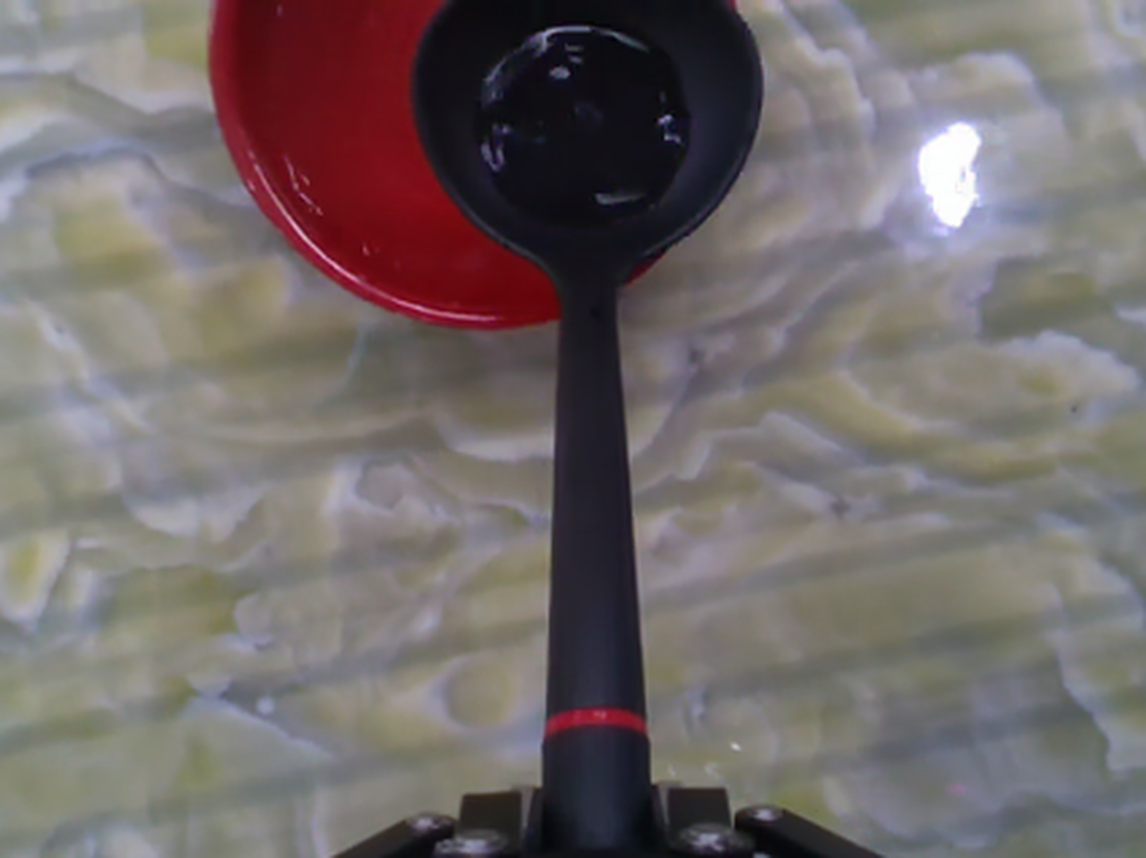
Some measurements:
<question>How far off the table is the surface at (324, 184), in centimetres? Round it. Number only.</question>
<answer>3</answer>
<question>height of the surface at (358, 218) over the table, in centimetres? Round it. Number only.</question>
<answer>3</answer>
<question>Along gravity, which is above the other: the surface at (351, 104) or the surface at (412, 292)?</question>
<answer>surface at (412, 292)</answer>
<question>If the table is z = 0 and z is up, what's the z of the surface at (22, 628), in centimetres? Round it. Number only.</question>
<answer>0</answer>
